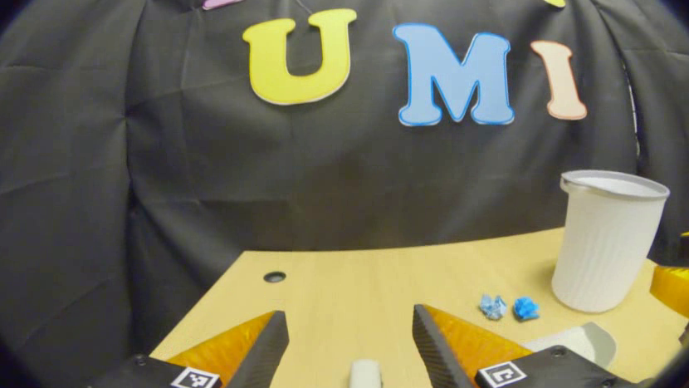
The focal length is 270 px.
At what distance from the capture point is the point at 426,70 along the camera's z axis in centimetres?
62.3

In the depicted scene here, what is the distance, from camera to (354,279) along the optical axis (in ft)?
1.906

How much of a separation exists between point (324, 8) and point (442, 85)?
427 millimetres

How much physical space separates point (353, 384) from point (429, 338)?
0.768 feet

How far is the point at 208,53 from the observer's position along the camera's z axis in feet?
2.053

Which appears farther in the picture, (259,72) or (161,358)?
(259,72)

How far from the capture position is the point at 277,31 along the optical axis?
0.613 meters

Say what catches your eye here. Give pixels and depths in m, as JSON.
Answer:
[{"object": "worktop", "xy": [345, 295], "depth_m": 0.518}]

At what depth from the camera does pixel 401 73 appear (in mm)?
643

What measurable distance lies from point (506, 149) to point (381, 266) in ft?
1.749

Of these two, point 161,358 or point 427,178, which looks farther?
point 427,178

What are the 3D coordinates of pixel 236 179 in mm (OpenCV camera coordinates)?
(-300, -47, 697)

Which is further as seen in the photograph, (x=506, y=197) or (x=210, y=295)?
(x=506, y=197)

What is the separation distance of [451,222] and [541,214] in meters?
0.356

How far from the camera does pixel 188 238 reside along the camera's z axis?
2.379 feet

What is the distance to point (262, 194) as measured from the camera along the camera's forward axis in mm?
707

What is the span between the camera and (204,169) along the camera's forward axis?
2.264 ft

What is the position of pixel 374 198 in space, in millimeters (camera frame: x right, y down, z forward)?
(82, 15, 712)
